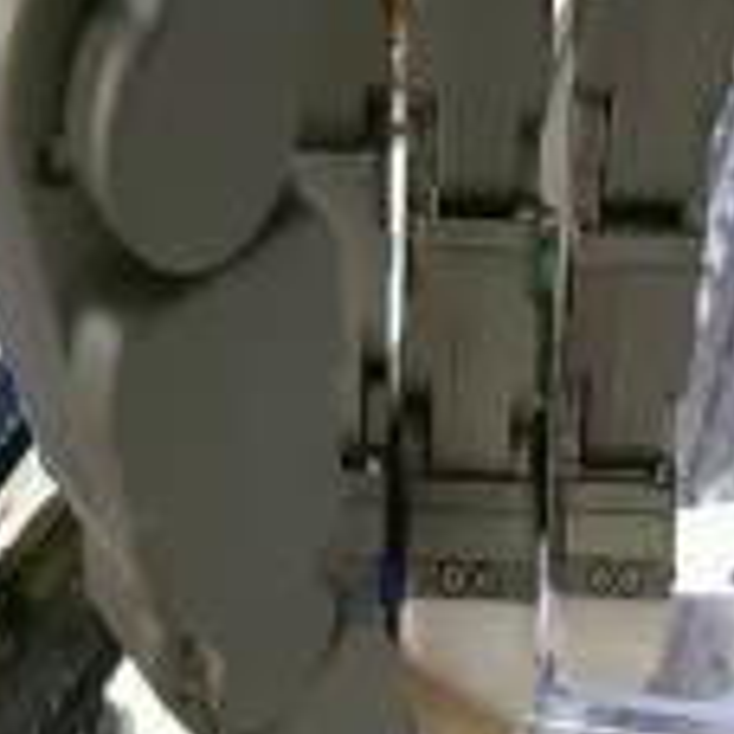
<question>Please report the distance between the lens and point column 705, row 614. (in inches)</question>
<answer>About 10.8 in</answer>
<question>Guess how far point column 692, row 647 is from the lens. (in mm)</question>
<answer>About 270 mm</answer>
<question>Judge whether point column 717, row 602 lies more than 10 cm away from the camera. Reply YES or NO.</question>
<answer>YES</answer>
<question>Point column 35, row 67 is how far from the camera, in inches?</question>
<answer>About 2.8 in</answer>
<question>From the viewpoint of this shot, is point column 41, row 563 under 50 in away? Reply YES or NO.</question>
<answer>YES</answer>
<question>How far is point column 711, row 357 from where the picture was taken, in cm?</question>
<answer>About 34.6 cm</answer>
